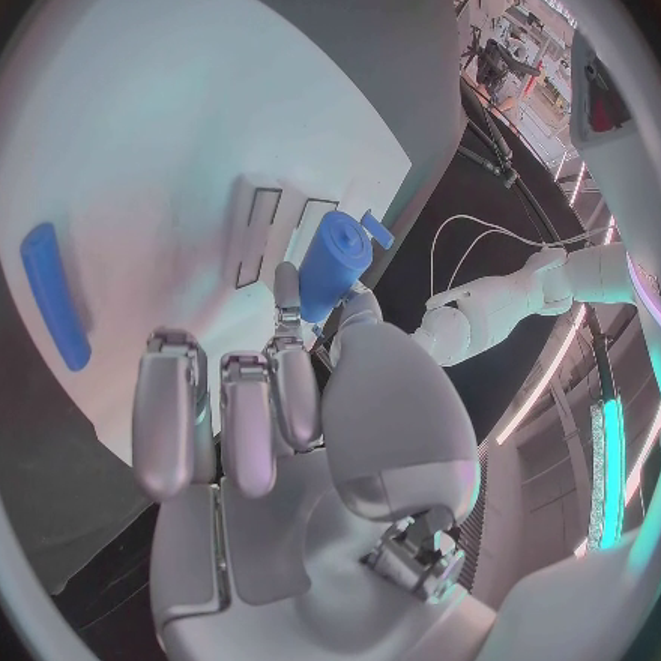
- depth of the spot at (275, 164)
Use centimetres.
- 9.9 centimetres.
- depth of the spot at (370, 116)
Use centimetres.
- 13.0 centimetres.
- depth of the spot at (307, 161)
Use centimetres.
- 11.6 centimetres.
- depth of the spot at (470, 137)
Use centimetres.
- 49.7 centimetres.
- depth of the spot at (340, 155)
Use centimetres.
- 13.6 centimetres.
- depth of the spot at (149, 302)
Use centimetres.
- 8.1 centimetres.
